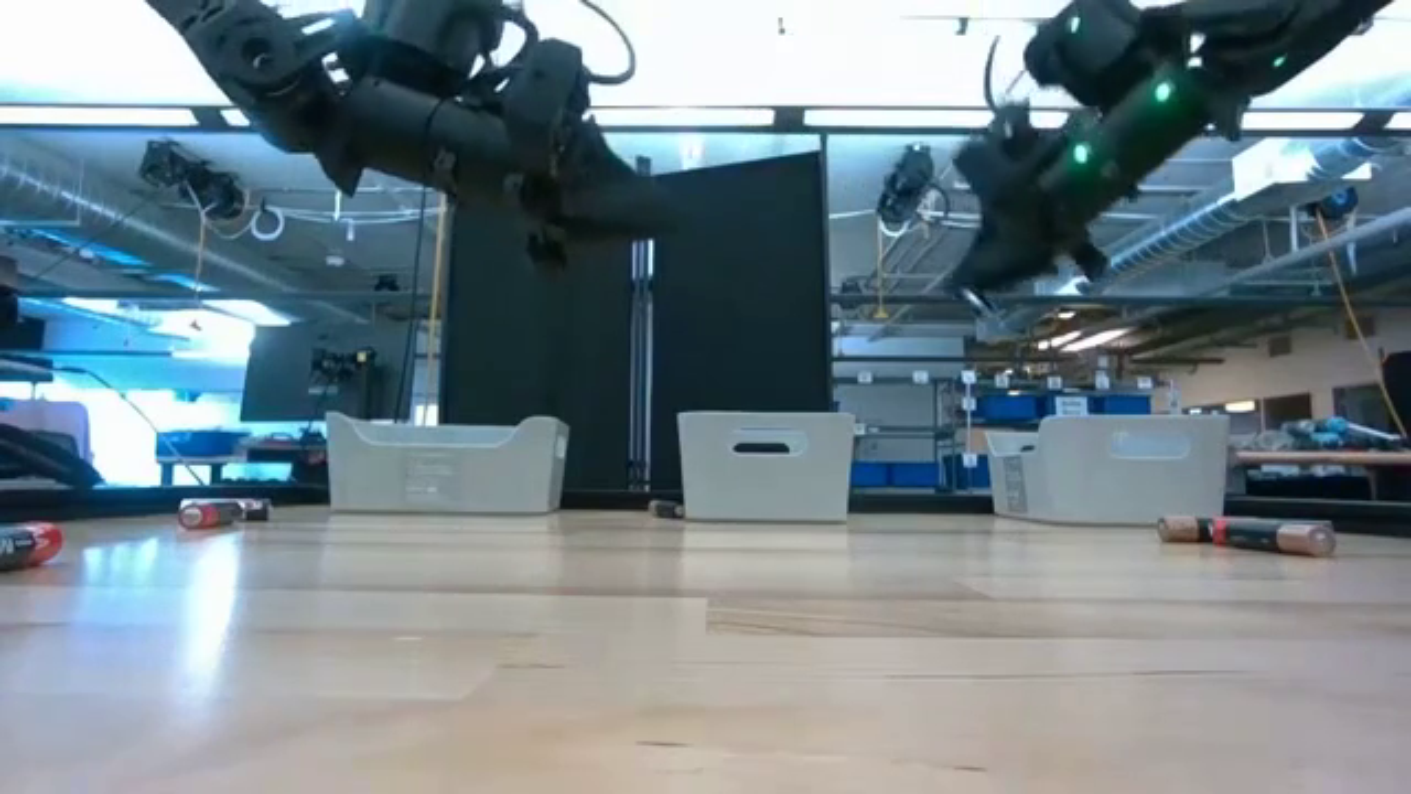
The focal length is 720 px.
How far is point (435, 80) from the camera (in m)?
0.45
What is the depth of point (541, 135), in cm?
36.4
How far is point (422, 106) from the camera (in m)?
0.43
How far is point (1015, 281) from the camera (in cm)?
57.4
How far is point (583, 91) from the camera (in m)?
0.48
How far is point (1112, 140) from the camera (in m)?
0.50
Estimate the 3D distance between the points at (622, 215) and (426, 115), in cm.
12.7
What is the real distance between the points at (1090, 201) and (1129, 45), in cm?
10.6
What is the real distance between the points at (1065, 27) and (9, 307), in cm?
70.5
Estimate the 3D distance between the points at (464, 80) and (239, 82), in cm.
12.5
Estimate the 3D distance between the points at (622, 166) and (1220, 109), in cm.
38.8
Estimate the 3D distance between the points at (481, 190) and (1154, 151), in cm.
44.8
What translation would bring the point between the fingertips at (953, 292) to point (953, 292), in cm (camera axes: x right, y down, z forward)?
-0.4, 0.2, -1.2
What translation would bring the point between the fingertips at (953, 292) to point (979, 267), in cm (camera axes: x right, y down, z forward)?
0.8, -1.4, -3.6
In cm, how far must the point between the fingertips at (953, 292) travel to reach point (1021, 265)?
5.5
